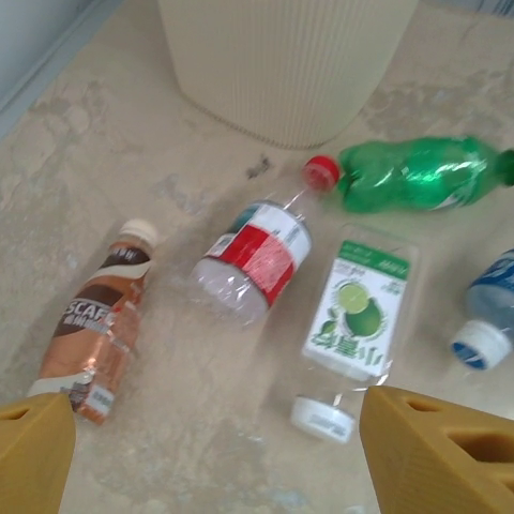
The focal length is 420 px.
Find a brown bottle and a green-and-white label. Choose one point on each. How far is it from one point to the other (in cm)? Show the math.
Brown bottle: at (87, 358), depth ≈ 27.0 cm
Green-and-white label: at (353, 326), depth ≈ 29.2 cm
Difference across the image ≈ 18.1 cm
Depth difference = 29.2 - 27.0 = 2.2 cm
Distance = sqrt(difference across the image^2 + depth difference^2) = sqrt(18.1^2 + 2.2^2) = 18.2 cm
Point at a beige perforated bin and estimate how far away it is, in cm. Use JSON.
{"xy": [286, 70], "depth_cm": 32.6}
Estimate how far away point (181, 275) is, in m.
0.363
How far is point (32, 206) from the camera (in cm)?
40.5
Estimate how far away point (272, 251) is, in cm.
29.6
